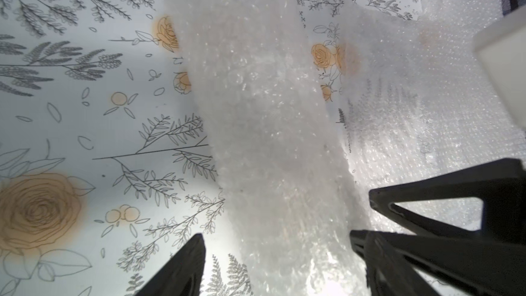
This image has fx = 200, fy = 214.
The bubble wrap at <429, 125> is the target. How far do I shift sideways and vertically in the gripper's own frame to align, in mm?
right by 215 mm; down by 45 mm
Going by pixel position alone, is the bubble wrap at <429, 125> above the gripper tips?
yes
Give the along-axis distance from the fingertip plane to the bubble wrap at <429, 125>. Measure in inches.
about 8.0 in
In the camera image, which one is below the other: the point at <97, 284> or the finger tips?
the point at <97, 284>
